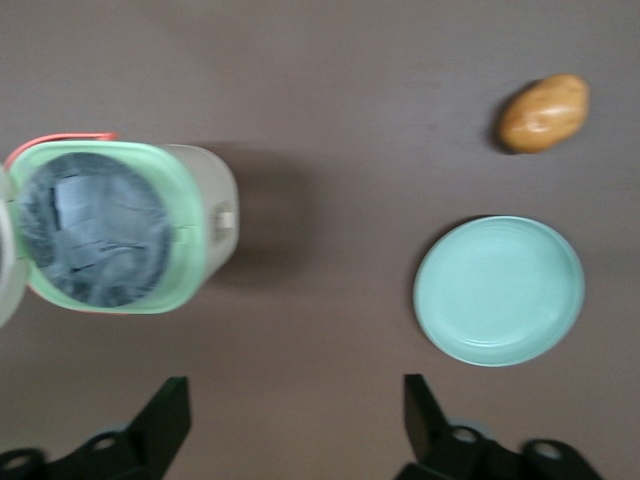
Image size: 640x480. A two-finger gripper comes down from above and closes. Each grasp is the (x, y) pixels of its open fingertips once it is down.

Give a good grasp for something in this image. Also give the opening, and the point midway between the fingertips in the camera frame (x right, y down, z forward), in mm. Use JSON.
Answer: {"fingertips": [[519, 83], [557, 150]], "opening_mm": 87, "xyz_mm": [238, -137, 425]}

